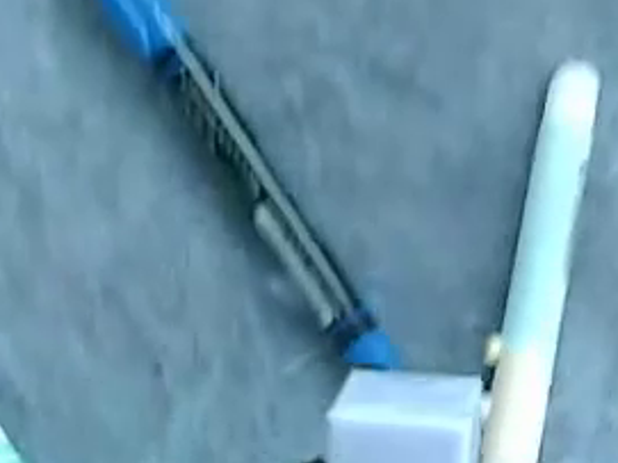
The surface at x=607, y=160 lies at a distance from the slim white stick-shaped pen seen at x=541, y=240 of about 0.027m.
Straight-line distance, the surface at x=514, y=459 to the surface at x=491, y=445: 0.006m.
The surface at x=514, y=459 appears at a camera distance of 0.207m.
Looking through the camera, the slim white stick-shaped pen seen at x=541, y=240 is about 0.220m away.
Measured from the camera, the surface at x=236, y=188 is 0.231m away.
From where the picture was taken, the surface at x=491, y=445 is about 0.210m away.
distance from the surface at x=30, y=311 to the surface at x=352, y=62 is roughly 0.089m
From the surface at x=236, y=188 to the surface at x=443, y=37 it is 0.059m.
